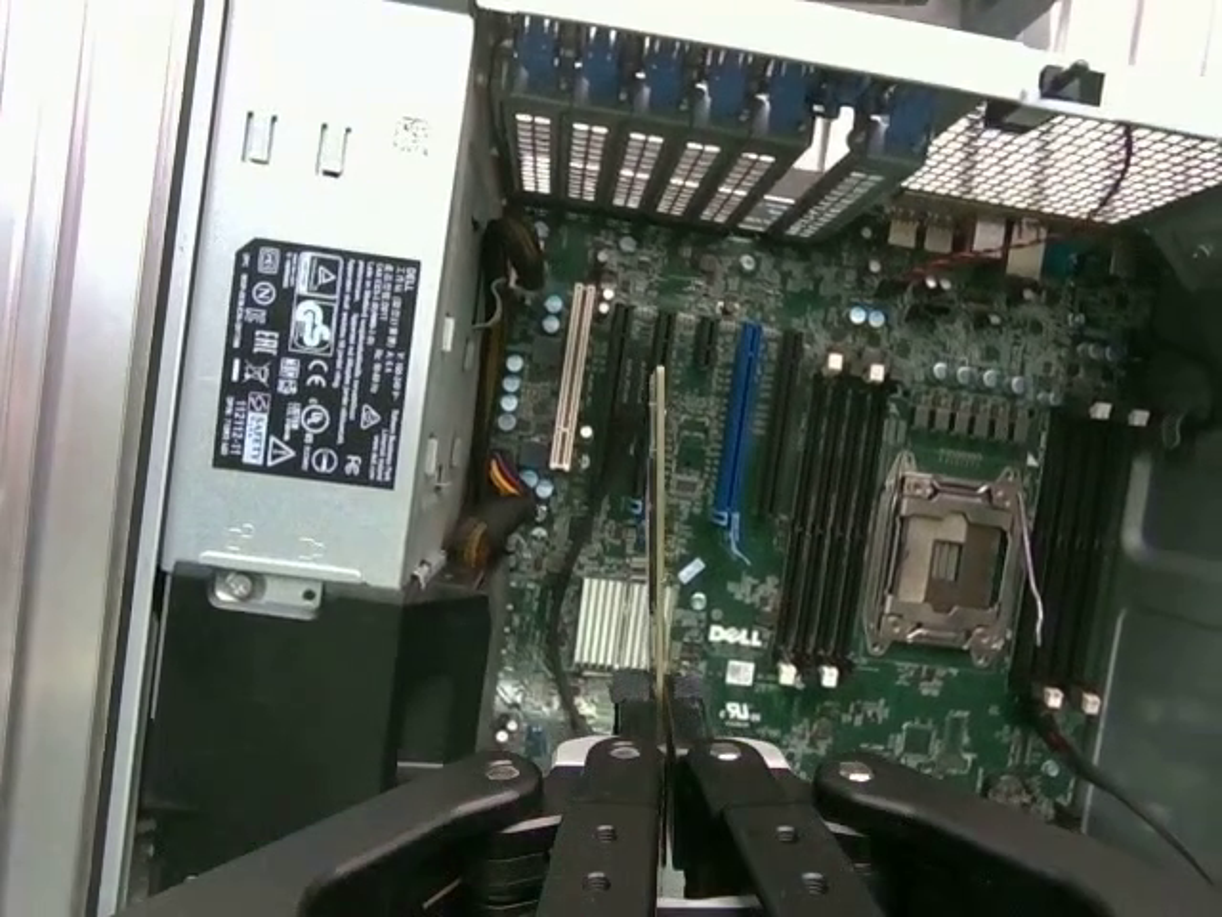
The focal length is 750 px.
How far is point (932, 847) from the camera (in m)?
0.089
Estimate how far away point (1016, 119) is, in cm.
22.8
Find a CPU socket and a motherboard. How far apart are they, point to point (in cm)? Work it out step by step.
CPU socket: pixel (944, 568), depth ~ 37.4 cm
Motherboard: pixel (867, 383), depth ~ 36.2 cm
Offset across the image ~ 10.1 cm
Depth offset = 37.4 - 36.2 = 1.2 cm
Straight-line distance = sqrt(offset across the image**2 + depth offset**2) = sqrt(10.1**2 + 1.2**2) = 10.2 cm
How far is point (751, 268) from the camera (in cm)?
36.1
